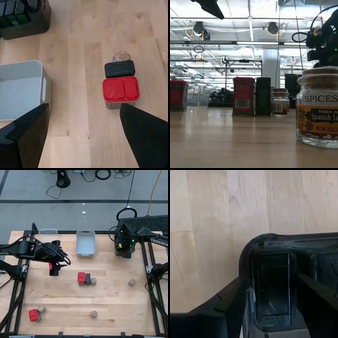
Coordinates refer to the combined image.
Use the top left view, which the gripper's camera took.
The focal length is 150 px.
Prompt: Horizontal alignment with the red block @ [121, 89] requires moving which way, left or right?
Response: right

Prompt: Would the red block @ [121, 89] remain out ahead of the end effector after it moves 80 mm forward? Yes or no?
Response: yes

